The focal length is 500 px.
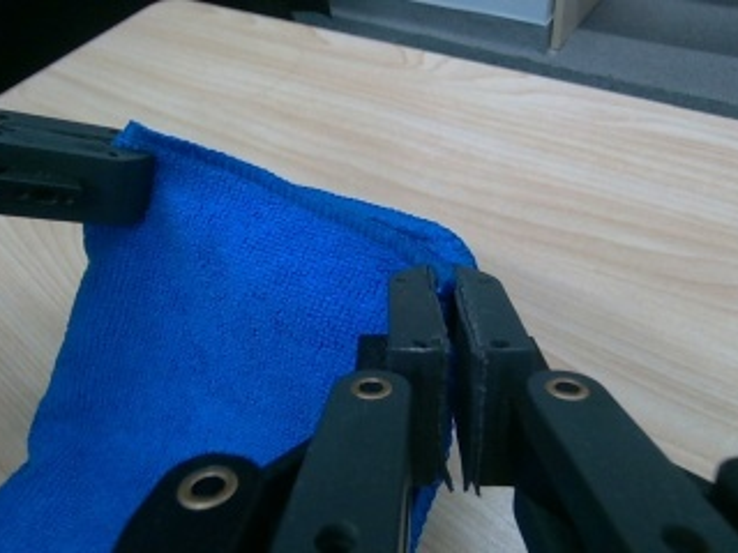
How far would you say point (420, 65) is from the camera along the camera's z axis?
0.345 meters

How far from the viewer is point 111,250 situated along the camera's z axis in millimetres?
166

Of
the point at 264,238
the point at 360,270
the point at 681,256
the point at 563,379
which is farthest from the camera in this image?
the point at 681,256

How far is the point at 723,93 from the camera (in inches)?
43.99

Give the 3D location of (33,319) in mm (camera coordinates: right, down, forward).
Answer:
(-169, 22, 262)

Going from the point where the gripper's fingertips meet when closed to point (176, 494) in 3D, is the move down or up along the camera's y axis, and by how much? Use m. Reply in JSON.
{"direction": "down", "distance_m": 0.017}

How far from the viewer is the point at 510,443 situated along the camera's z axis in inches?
2.97

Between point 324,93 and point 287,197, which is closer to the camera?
point 287,197

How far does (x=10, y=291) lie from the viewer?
0.909 ft

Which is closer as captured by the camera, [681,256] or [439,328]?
[439,328]

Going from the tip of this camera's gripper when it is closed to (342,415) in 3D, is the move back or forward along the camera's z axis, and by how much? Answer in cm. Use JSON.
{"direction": "back", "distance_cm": 4.7}

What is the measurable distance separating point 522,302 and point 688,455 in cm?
8.3

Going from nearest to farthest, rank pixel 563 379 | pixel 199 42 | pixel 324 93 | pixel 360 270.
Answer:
1. pixel 563 379
2. pixel 360 270
3. pixel 324 93
4. pixel 199 42

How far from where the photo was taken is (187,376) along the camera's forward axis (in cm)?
16.7

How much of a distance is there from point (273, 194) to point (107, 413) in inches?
4.11

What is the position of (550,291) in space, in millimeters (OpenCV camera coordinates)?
(80, 7, 218)

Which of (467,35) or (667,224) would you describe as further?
(467,35)

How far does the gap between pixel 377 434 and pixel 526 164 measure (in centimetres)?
23.9

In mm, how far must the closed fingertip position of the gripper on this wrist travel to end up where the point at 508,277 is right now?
125

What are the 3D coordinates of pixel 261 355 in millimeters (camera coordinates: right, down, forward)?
(-31, 23, 148)

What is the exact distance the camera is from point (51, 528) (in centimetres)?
17.6

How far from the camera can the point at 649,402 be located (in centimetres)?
18.1

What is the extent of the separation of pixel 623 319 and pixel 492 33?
4.598 ft

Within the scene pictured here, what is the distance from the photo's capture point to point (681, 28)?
1299 millimetres

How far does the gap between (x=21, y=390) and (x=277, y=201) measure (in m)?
0.177

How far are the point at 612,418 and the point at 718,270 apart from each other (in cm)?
19.4

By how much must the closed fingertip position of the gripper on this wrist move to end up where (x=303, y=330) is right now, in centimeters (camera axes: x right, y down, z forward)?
(-3.2, 0.8, 2.1)
